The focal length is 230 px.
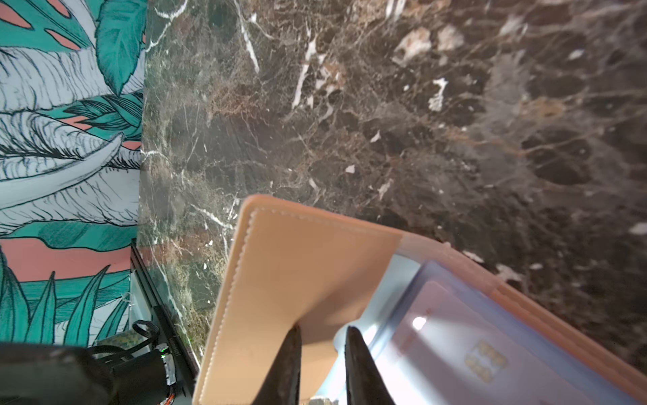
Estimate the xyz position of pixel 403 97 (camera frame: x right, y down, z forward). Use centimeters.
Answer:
(3.9, -4.9, 10.6)

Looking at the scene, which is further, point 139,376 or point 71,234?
point 71,234

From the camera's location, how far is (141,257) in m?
0.458

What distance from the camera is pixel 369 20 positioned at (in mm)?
116

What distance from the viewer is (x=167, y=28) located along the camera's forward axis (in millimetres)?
313

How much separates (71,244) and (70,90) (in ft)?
0.875

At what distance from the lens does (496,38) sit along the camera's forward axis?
83mm

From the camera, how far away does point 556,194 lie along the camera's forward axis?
7.4 cm

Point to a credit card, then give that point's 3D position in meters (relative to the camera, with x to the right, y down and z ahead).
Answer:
(455, 336), at (0.053, 0.047, 0.089)

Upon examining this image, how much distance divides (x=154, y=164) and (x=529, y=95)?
45.9cm

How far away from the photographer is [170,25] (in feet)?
1.003

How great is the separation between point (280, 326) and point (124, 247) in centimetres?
59.8

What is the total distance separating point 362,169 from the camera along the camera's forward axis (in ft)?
0.397

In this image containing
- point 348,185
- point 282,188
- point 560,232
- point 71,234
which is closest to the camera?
point 560,232

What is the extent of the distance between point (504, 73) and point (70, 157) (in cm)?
60.6

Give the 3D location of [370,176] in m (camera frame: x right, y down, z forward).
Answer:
(0.026, -0.016, 0.118)

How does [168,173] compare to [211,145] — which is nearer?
[211,145]

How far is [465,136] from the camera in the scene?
9.0 cm
